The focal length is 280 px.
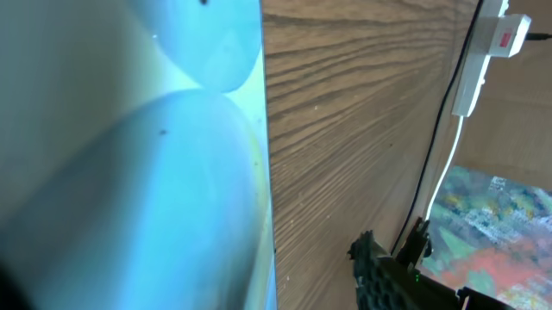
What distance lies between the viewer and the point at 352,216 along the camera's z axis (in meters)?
0.21

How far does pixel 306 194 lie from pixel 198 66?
89mm

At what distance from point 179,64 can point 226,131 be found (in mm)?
23

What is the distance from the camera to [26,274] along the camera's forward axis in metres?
0.05

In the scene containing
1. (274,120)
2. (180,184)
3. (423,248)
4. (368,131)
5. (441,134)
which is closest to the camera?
(180,184)

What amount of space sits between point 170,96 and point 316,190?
0.10m

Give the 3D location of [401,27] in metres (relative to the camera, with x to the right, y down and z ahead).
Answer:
(0.078, -0.080, 0.173)

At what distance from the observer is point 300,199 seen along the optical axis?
0.14m

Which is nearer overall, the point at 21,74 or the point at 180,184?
the point at 21,74

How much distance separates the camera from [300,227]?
0.473ft

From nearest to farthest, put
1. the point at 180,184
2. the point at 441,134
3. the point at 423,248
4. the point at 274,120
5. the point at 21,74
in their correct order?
1. the point at 21,74
2. the point at 180,184
3. the point at 274,120
4. the point at 441,134
5. the point at 423,248

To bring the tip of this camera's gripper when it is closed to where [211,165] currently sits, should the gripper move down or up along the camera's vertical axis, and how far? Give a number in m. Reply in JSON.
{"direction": "up", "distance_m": 0.031}

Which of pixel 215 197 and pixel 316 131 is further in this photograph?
pixel 316 131

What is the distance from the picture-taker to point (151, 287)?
2.68 inches

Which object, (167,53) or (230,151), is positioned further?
(230,151)

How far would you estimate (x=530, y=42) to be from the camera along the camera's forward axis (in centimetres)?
63.3

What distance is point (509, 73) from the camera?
2.211ft

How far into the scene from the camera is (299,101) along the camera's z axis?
110 mm

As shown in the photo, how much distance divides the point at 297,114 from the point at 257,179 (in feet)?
0.11

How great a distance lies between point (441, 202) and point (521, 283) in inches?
12.36

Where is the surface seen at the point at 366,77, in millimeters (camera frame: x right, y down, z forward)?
(49, -43, 153)

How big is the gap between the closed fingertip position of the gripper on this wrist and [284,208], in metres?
0.03

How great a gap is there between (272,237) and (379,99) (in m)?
0.11

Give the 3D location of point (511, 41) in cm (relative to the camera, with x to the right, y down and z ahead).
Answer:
(30.9, -15.0, 36.4)

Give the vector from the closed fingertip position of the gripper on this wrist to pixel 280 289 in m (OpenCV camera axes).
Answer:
(0.003, 0.037, 0.052)

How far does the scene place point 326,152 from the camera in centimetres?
14.2

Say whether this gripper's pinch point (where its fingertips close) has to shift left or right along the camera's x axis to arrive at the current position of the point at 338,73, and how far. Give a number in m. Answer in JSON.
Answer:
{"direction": "right", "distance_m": 0.029}
